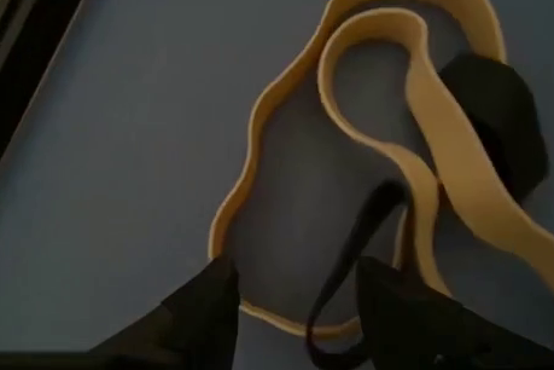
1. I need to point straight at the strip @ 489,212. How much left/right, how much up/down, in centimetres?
right: 5.4 cm; up: 1.6 cm
